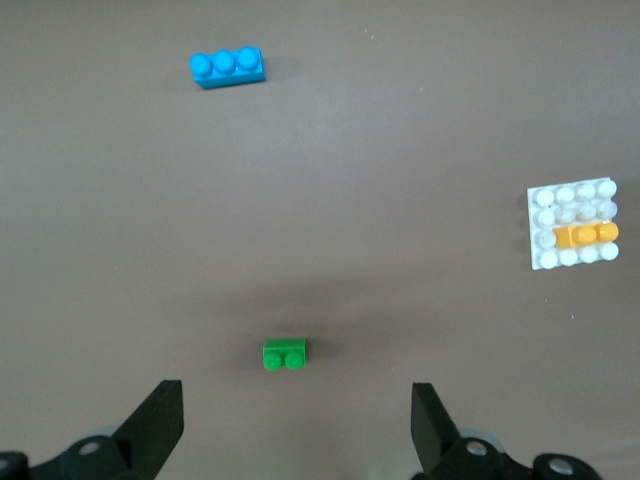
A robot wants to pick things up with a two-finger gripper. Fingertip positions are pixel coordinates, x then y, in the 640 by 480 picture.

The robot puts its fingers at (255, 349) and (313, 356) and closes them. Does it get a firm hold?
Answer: Yes

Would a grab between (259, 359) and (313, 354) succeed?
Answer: Yes

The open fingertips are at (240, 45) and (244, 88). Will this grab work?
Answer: Yes

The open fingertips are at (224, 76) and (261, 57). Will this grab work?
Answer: No

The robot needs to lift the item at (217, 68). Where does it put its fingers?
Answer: [[226, 48], [233, 88]]

